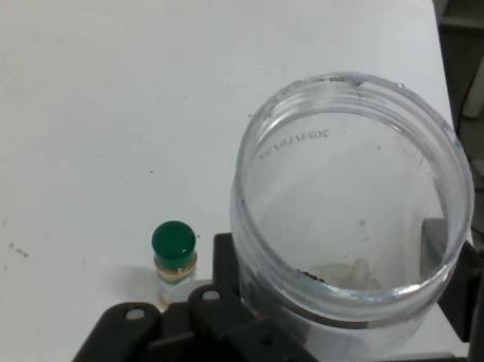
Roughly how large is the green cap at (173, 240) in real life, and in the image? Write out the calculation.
True span: about 4.0 cm
Endpoints: (173, 221), (173, 268)
Span in the image = 268 - 221 = 47 px
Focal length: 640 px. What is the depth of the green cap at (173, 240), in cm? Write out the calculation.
Distance = focal length * true span / span in the image = 640 * 4.0 / 47 = 54.5 cm
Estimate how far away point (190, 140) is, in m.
0.725
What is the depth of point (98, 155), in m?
0.708
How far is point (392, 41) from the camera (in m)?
0.838
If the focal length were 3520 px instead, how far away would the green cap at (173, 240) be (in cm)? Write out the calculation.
Distance = focal length * true span / span in the image = 3520 * 4.0 / 47 = 299.6 cm
